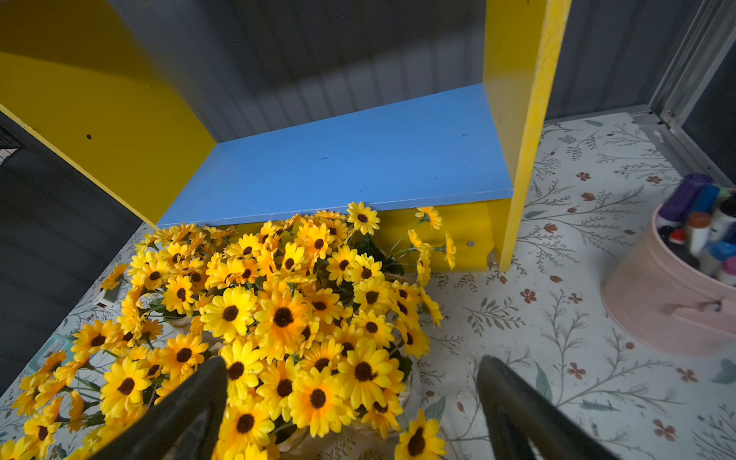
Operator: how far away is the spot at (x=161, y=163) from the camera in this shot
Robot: Its depth is about 41.8 cm.
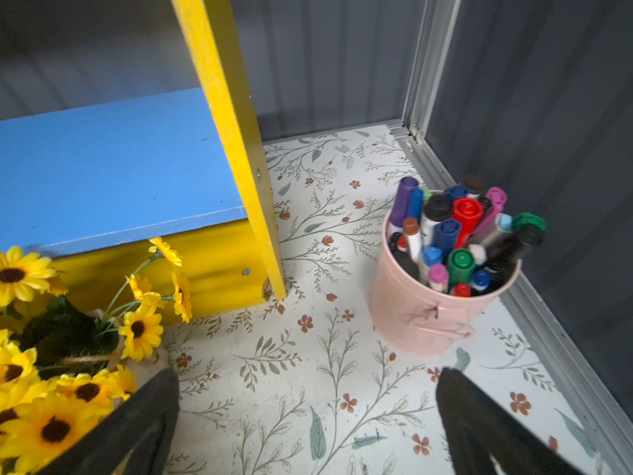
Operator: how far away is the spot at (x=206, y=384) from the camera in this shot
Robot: Its depth is about 25.6 cm.
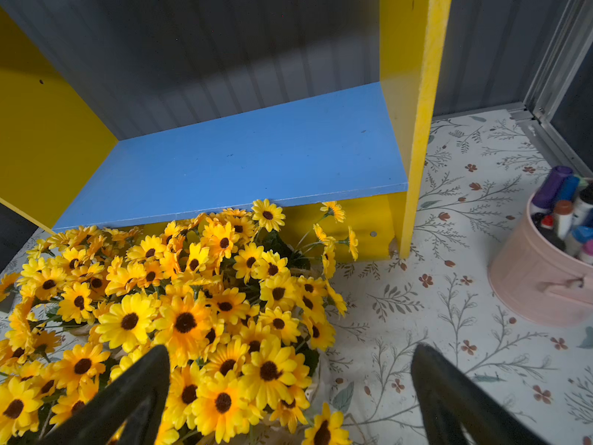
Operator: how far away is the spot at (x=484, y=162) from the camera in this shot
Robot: Its depth is about 41.6 cm.
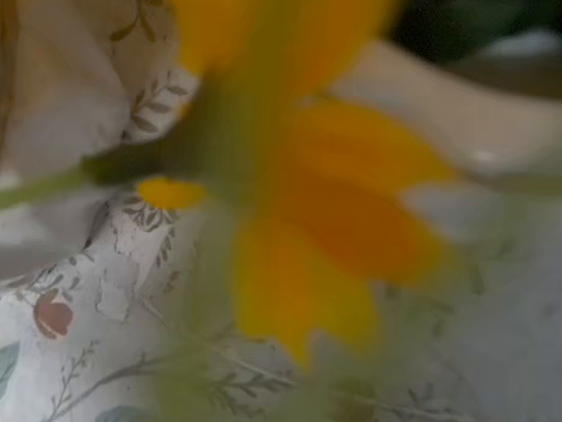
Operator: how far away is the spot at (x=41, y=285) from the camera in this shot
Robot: Its depth is about 13.8 cm.
